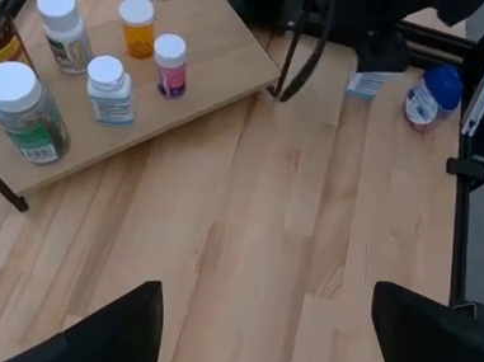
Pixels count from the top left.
[INFO] sideways and up-down TCP shift to the white cap @ <12, 84> (cm): left by 23.4, up by 5.6
[INFO] sideways and up-down TCP shift to the white-capped bottle @ <108, 78> (cm): left by 15.5, up by 6.2
